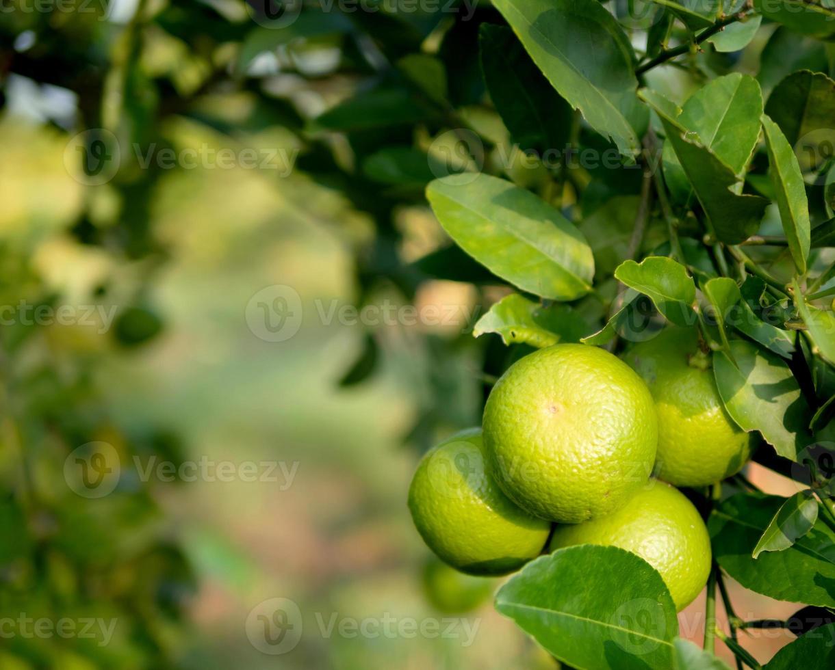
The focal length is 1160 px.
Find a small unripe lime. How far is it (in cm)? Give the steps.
Pixel: (653, 538)
Edges: (557, 526), (709, 556)
Size in the image = sqrt((709 - 557)**2 + (556 - 526)**2) = 155 px
Real size ~ 4.7 cm
Distance from the camera = focal length * real size / size in the image = 1160 * 4.7 / 155 = 35.2 cm
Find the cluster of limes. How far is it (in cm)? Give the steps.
Pixel: (584, 463)
Edges: (412, 513), (729, 420)
Size in the image = sqrt((729 - 412)**2 + (513 - 420)**2) = 330 px
Real size ~ 10.1 cm
Distance from the camera = focal length * real size / size in the image = 1160 * 10.1 / 330 = 35.5 cm
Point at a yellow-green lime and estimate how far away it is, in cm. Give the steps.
Pixel: (570, 432)
Edges: (558, 345), (582, 521)
Size in the image = sqrt((582 - 558)**2 + (521 - 345)**2) = 178 px
Real size ~ 5.2 cm
Distance from the camera = focal length * real size / size in the image = 1160 * 5.2 / 178 = 33.9 cm
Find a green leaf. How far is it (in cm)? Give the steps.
Pixel: (513, 235)
Edges: (432, 182), (591, 284)
Size in the image = sqrt((591 - 432)**2 + (284 - 182)**2) = 189 px
Real size ~ 6.1 cm
Distance from the camera = focal length * real size / size in the image = 1160 * 6.1 / 189 = 37.4 cm
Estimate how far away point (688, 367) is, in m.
0.362
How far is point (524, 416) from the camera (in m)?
0.338
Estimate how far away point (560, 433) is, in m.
0.336
